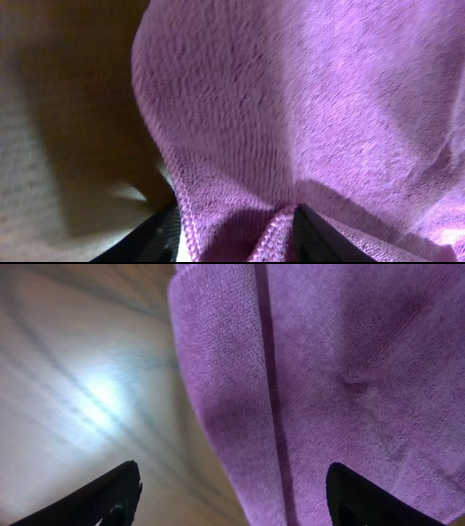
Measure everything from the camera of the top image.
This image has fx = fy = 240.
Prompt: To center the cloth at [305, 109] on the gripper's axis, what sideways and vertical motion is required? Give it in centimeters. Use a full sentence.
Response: In the plane at right angles to the fingers, the tool must move to align with the cloth at [305, 109] by 3.1 centimetres to the right and 3.6 centimetres up.

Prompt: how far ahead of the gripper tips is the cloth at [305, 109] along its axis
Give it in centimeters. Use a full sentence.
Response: The along-axis distance from the fingertips to the cloth at [305, 109] works out to 2.4 centimetres.

